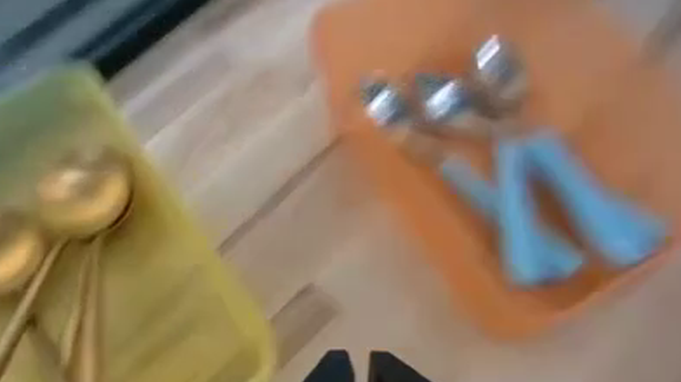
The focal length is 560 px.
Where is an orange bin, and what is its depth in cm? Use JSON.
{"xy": [405, 28], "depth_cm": 30.9}
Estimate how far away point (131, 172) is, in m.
0.296
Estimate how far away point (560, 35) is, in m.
0.295
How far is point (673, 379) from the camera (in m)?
0.264
